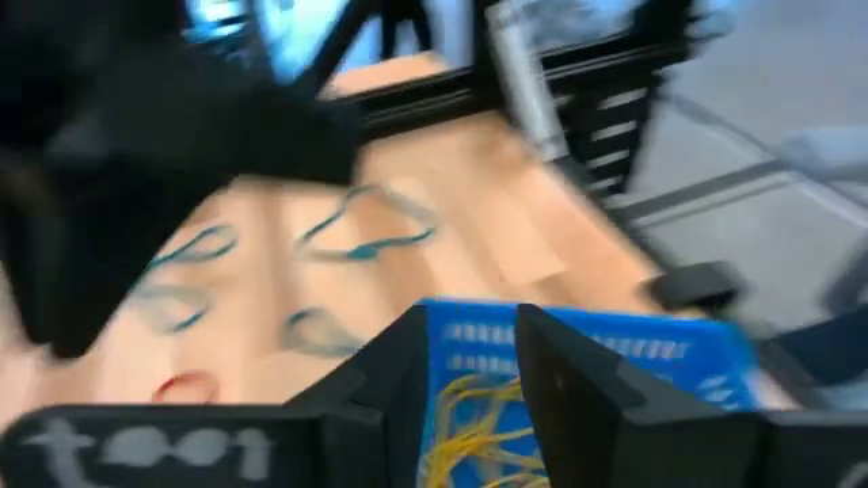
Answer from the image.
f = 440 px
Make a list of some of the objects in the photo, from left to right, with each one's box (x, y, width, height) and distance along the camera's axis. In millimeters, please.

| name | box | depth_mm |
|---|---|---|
| red rubber band | [152, 371, 66, 33] | 265 |
| teal rubber band | [282, 308, 81, 50] | 280 |
| teal rubber band | [296, 184, 142, 78] | 363 |
| blue plastic basket | [423, 300, 334, 188] | 204 |

